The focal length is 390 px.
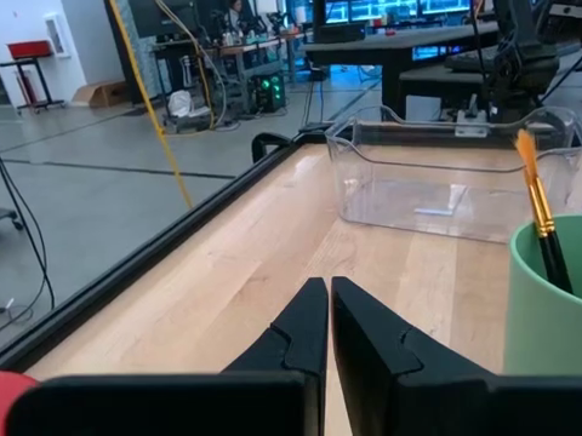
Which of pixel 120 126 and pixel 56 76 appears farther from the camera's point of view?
pixel 56 76

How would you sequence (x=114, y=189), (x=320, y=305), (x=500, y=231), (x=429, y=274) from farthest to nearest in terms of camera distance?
(x=114, y=189) → (x=500, y=231) → (x=429, y=274) → (x=320, y=305)

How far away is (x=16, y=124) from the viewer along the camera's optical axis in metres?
5.455

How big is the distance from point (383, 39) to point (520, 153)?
125.1 cm

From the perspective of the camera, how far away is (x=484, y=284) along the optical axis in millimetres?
358

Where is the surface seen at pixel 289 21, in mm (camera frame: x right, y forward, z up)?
(-26, 5224, 2618)

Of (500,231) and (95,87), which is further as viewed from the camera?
(95,87)

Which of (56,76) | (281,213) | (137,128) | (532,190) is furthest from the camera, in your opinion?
(56,76)

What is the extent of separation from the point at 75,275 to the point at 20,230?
3.380 feet

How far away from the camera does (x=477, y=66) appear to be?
1.001 metres

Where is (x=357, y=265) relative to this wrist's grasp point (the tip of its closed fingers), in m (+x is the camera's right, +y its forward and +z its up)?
(0.059, 0.298, -0.030)

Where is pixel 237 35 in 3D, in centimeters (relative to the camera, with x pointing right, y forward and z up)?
(-67.7, 491.1, 228.1)

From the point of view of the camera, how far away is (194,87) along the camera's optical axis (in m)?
5.374

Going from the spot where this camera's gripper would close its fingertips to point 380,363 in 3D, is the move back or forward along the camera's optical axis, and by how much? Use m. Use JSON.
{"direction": "back", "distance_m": 0.046}

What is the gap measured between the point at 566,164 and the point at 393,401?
0.420 meters

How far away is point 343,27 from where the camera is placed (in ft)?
4.379

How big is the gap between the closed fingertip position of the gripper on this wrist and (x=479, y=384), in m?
0.073

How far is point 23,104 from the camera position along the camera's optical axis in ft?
19.804

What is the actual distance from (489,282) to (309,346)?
1.133 feet

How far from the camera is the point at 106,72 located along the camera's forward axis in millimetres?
6095

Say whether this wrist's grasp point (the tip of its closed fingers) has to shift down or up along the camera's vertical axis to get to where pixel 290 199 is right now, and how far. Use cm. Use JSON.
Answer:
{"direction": "up", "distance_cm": 4.8}

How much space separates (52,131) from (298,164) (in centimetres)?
565.0

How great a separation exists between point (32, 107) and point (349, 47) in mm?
6468

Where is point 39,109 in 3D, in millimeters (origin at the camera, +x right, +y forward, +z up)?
(-3940, 6079, 1697)

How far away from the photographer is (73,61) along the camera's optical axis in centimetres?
579.3

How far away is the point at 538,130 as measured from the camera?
57.1cm

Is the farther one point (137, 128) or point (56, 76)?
point (56, 76)
